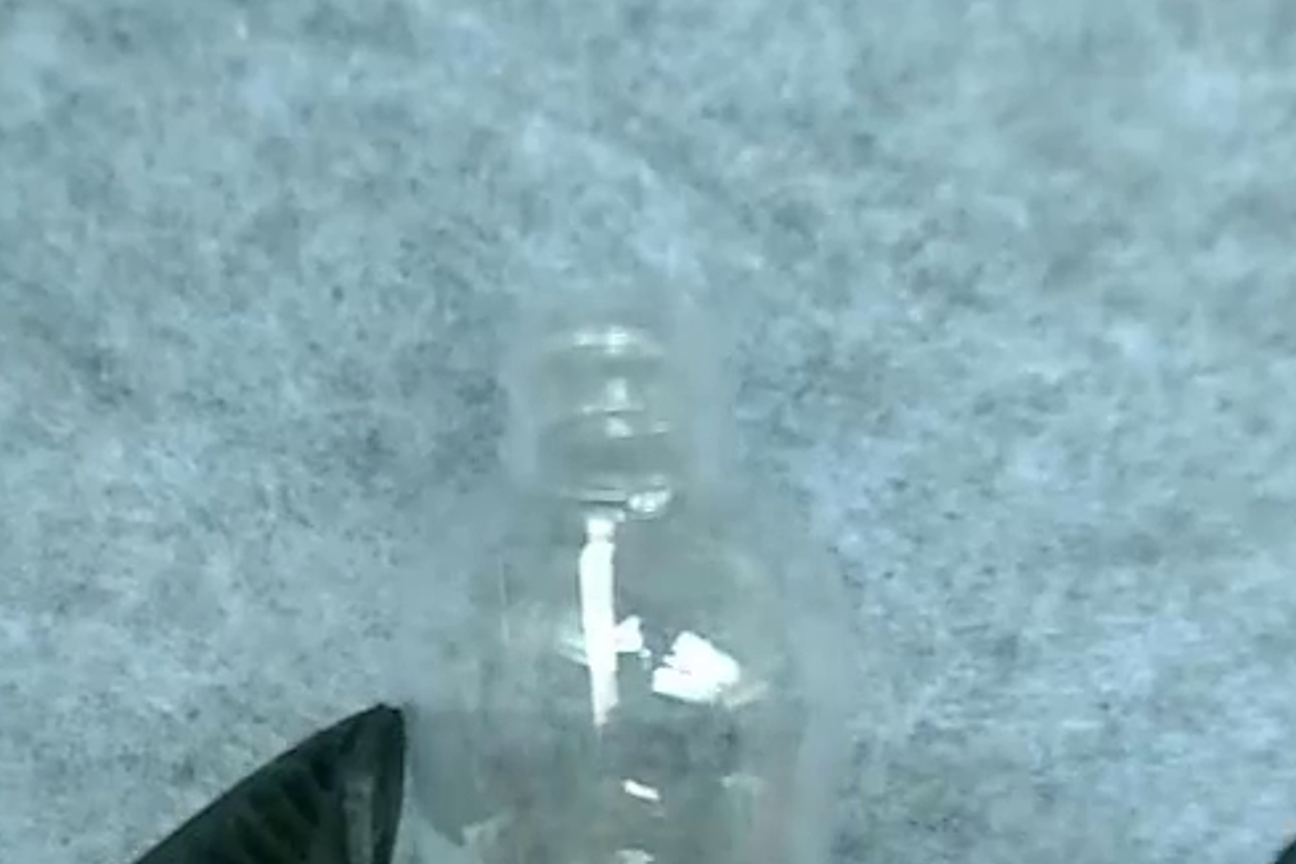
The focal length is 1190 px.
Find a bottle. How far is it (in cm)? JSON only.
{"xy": [626, 740], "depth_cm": 13.0}
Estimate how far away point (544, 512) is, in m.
0.13
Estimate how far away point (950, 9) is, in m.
0.10
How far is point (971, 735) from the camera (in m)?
0.14
